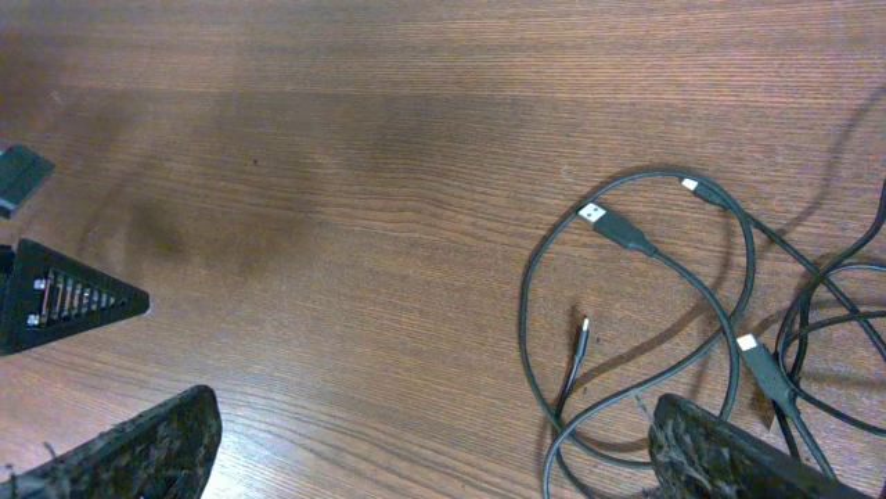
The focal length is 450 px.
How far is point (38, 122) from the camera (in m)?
0.473
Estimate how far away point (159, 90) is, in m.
0.425
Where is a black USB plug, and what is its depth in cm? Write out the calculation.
Location: (613, 228)
Edge pixels: (582, 209), (656, 251)
Apparent size = sqrt((656 - 582)^2 + (251 - 209)^2) = 85 px
Physical size: about 4.9 cm
Distance = focal length * physical size / apparent size = 450 * 4.9 / 85 = 25.9 cm
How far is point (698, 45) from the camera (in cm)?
28.0
